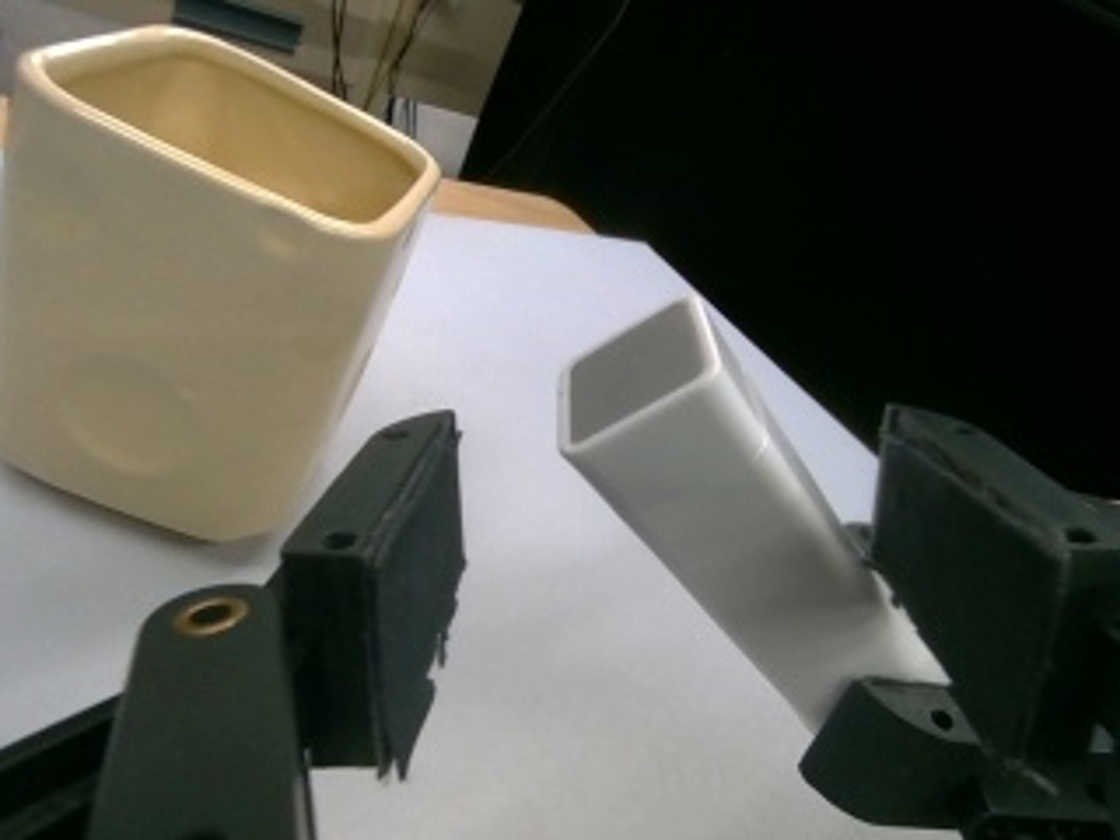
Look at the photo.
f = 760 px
- would the white square tube at pixel [726, 509] be more than 0.3 inches across
(Y/N)
= Y.
- Depth estimate for the white square tube at pixel [726, 509], please. Use inches. Digits only.
= 3.5
